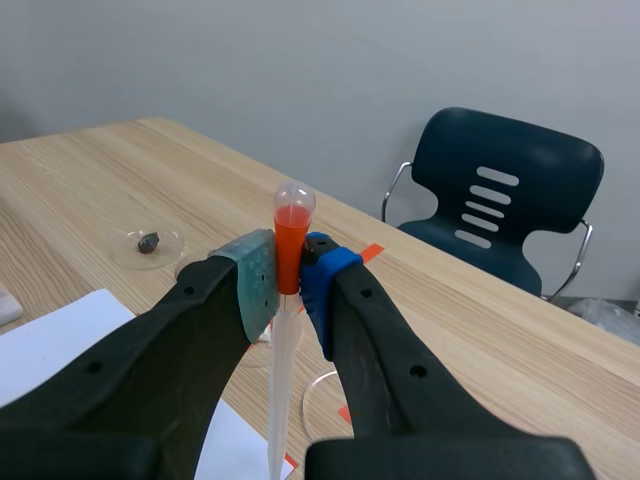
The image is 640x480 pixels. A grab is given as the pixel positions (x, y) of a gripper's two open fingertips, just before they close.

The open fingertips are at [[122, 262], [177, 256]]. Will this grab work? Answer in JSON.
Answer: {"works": false, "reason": "misses"}

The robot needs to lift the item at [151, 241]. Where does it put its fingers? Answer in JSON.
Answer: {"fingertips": [[122, 249], [175, 242]]}

